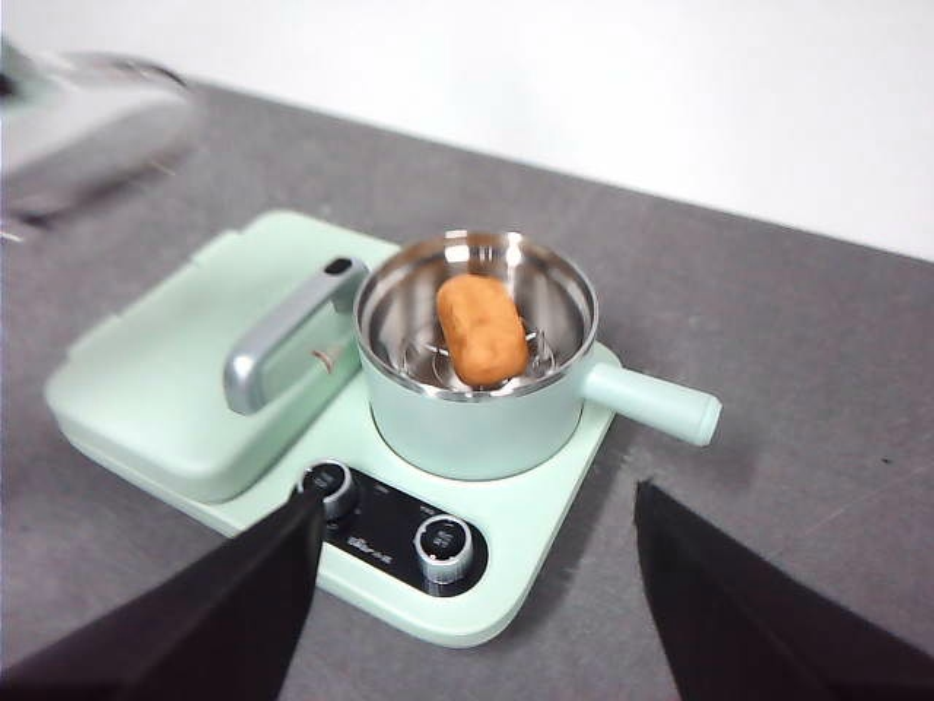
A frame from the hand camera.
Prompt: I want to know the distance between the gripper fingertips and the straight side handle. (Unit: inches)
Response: 11.4 in.

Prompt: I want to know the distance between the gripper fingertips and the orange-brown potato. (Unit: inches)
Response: 11.3 in.

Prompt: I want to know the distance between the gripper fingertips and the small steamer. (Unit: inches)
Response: 13.0 in.

